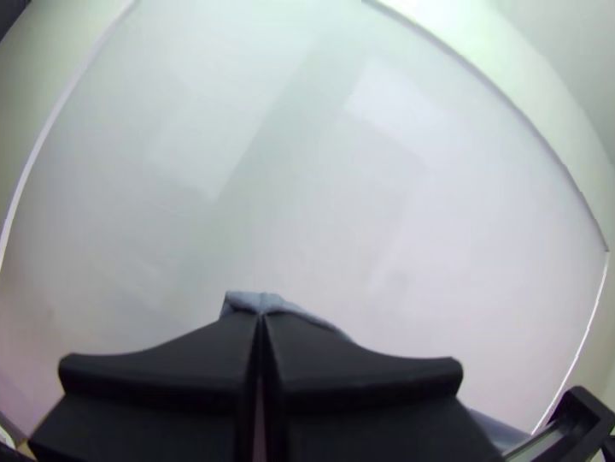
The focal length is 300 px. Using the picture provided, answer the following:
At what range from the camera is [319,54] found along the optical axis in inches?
22.21

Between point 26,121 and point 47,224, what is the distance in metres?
0.306

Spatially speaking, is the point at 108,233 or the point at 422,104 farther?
the point at 422,104

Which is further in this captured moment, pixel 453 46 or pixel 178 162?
pixel 453 46

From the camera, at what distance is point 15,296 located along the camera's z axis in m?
0.442

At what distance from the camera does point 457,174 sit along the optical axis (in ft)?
2.009

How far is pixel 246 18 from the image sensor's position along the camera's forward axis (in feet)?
1.772

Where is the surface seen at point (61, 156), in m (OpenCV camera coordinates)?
(-0.540, -0.175, 0.472)

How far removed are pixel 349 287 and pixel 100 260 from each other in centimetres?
50.8

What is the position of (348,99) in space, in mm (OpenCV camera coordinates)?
(94, -272, 572)

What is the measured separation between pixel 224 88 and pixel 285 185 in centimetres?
23.8

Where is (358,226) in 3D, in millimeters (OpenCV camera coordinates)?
(100, -9, 571)

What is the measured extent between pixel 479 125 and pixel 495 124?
0.231ft

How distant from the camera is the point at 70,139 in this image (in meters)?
0.476

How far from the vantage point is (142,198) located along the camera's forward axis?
50.4 cm

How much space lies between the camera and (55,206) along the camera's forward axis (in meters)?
0.469

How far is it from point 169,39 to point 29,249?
59.4 cm

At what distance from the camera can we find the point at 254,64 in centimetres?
54.2

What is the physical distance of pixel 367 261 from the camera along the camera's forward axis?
57.4 cm

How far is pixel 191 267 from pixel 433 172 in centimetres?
54.0
